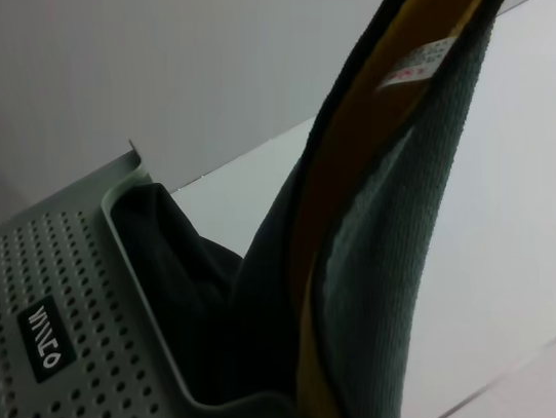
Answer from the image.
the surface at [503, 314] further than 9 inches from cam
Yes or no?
Yes

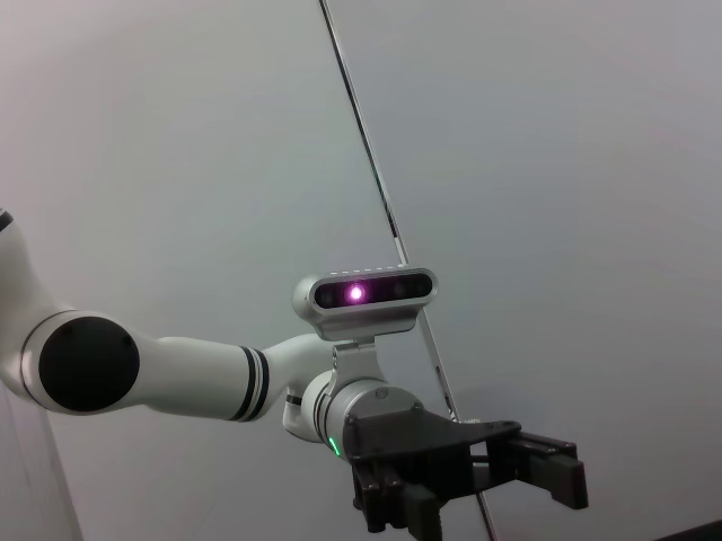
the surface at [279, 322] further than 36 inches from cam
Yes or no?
No

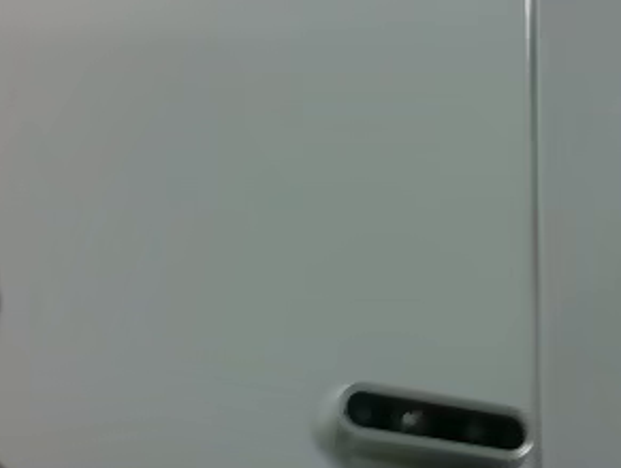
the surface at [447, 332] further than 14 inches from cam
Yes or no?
Yes

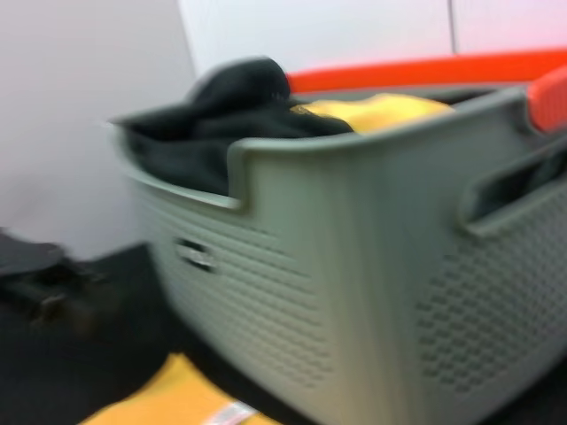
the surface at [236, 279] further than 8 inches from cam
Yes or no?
Yes

